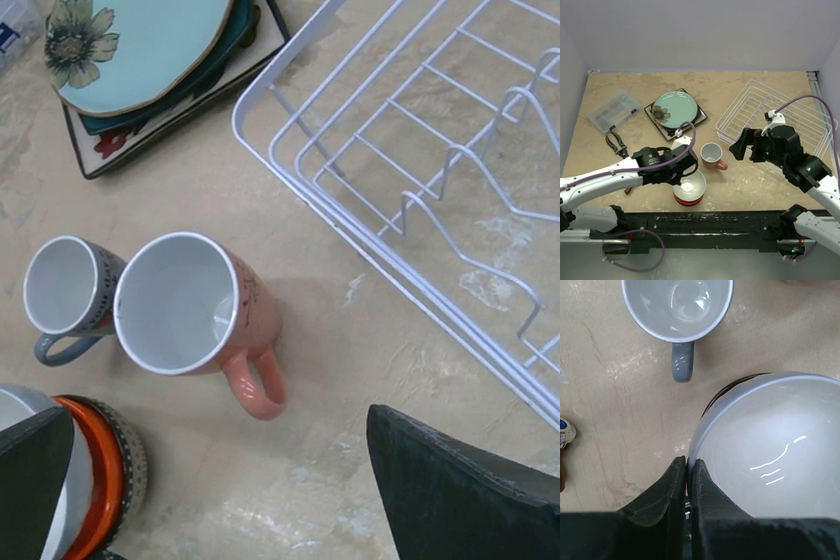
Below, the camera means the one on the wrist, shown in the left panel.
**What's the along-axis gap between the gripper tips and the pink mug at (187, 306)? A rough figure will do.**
Estimated 17 cm.

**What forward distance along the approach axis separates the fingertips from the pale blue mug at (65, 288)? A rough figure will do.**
Around 20 cm to go.

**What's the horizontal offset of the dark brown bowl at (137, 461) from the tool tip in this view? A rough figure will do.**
About 6 cm left, I think.

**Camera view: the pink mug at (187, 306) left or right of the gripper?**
Should be left.

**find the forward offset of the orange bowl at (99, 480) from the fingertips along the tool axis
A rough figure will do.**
The orange bowl at (99, 480) is 7 cm ahead.

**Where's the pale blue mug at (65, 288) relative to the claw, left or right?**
Left, that's it.

